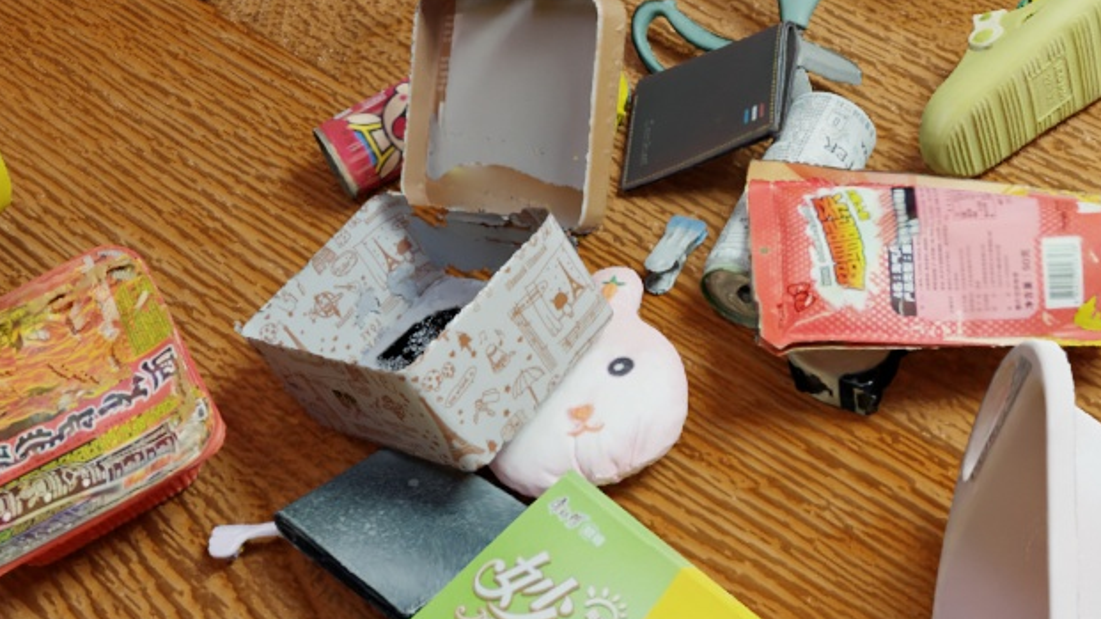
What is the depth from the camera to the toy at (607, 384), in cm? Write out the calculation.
Opposite edges: (633, 270), (513, 492)
True span across the line of sight ~ 14.4 cm
Span in pixels = sqrt((633 - 513)**2 + (492 - 270)**2) = 252 px
Focal length ~ 1630 px
Depth = focal length * true span / span in pixels = 1630 * 14.4 / 252 = 93.1 cm
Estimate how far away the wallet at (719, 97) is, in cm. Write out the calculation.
Opposite edges: (620, 189), (797, 29)
True span across the line of sight ~ 15.0 cm
Span in pixels = sqrt((797 - 620)**2 + (189 - 29)**2) = 239 px
Depth = focal length * true span / span in pixels = 1630 * 15.0 / 239 = 102.3 cm
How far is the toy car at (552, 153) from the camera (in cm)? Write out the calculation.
Opposite edges: (584, 51), (582, 233)
True span across the line of sight ~ 11.6 cm
Span in pixels = sqrt((584 - 582)**2 + (233 - 51)**2) = 182 px
Depth = focal length * true span / span in pixels = 1630 * 11.6 / 182 = 103.9 cm
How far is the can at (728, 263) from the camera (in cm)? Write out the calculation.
Opposite edges: (848, 99), (726, 318)
True span across the line of sight ~ 15.0 cm
Span in pixels = sqrt((848 - 726)**2 + (318 - 99)**2) = 251 px
Depth = focal length * true span / span in pixels = 1630 * 15.0 / 251 = 97.4 cm
